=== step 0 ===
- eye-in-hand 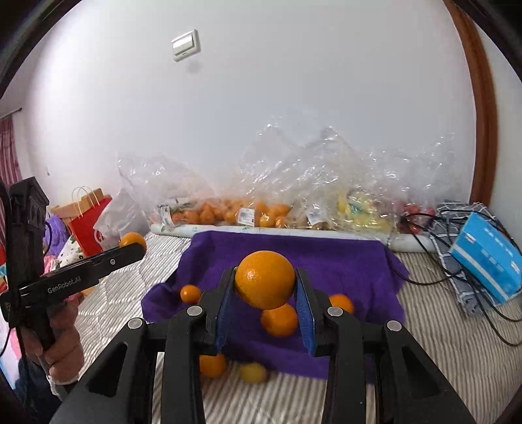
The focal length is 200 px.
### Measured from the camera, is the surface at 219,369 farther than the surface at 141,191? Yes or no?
no

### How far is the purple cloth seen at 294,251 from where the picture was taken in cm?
34.5 cm

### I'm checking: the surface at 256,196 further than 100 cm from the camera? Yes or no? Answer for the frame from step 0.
no

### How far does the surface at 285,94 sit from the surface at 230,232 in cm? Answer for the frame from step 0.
33.1 cm

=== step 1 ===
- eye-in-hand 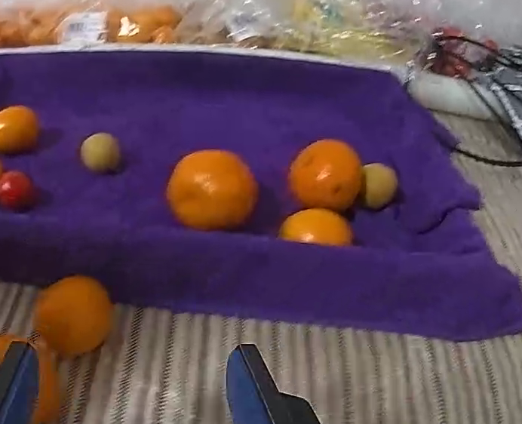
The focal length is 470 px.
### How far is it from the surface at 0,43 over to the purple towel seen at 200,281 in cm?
38.9 cm

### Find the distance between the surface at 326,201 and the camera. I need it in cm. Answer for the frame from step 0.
38.1 cm

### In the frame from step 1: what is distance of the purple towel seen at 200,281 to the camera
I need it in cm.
20.3 cm

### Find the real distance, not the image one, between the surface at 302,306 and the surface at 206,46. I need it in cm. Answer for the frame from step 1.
25.5 cm

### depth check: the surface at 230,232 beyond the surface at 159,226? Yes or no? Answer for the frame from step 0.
no

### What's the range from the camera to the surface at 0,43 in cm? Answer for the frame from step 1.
41.7 cm

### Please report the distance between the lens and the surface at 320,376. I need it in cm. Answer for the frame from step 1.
19.4 cm

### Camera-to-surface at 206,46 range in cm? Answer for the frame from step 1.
37.7 cm

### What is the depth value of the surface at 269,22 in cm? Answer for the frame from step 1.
38.7 cm

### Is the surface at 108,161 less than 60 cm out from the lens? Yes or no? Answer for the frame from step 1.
yes

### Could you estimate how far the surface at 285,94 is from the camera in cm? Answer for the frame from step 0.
39.1 cm

